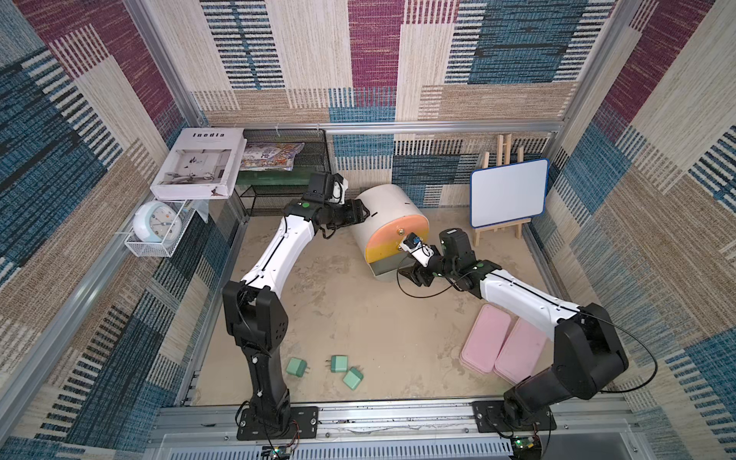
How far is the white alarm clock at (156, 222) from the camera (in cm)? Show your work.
True size ≈ 9.5 cm
Endpoints: (156, 201), (156, 242)
Apparent size = 242 - 201 = 41 px
Focal length ≈ 290 px
Distance from the camera = focal length * true size / apparent size = 290 * 9.5 / 41 = 67.2 cm
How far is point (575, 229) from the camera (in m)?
0.950
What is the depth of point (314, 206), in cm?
63.1
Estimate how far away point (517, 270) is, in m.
1.041
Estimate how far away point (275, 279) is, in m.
0.516
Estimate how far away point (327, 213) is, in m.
0.684
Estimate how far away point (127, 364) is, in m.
0.678
